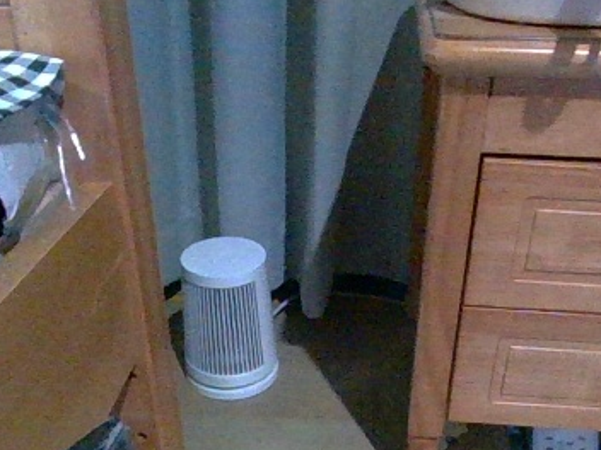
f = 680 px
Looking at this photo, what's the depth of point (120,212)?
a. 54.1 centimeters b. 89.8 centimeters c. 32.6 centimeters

a.

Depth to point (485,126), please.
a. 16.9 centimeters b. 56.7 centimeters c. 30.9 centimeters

b.

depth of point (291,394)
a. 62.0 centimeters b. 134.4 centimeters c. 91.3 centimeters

c.

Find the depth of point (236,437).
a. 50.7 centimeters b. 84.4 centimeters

b.

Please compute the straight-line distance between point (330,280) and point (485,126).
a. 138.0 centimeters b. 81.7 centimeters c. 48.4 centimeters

c.

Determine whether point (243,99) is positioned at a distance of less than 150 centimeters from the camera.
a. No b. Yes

b.

